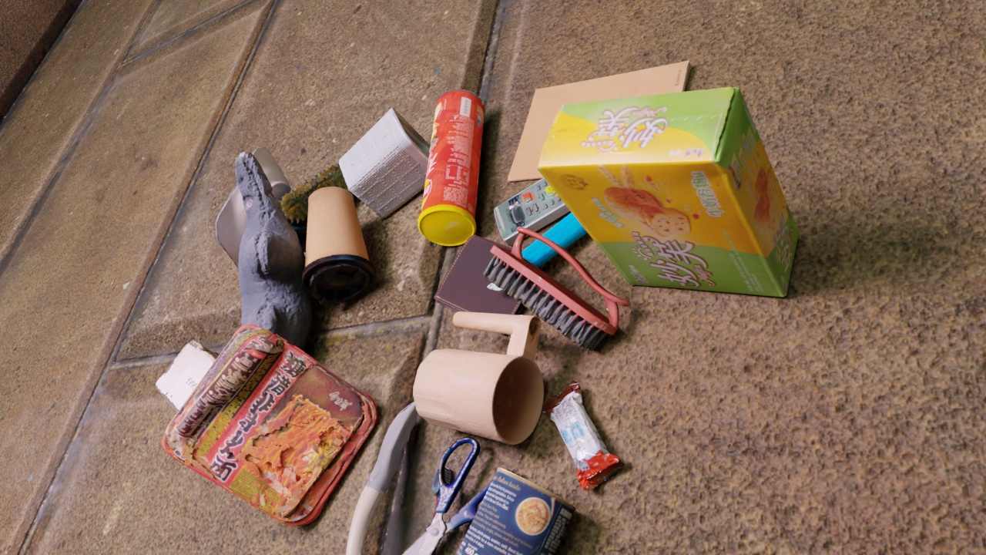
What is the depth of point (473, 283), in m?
0.803
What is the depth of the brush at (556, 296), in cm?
70.9
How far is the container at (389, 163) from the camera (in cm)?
97.9
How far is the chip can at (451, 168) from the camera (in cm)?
91.6
